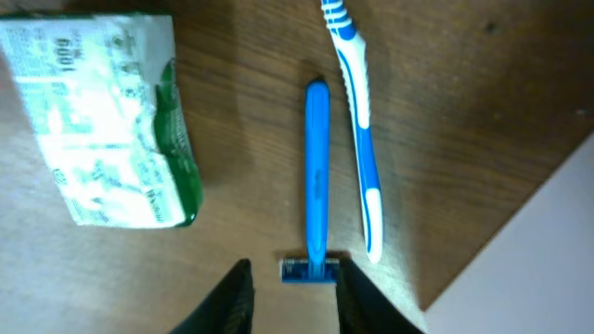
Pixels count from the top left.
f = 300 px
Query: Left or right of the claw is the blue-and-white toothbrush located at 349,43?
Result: right
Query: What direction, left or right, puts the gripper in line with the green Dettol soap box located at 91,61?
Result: left
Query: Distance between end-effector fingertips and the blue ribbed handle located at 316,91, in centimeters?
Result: ~7 cm
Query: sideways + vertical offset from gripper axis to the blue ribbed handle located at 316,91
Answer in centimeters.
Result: right: 1 cm and up: 5 cm
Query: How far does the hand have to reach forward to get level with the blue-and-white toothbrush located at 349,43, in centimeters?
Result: ~5 cm
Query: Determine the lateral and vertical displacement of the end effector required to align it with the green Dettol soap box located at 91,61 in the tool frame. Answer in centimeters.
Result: left: 7 cm and up: 6 cm
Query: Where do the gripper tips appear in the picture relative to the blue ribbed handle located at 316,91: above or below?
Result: below
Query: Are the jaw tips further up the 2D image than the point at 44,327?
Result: yes
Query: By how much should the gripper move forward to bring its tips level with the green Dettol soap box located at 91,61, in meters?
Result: ~0.04 m
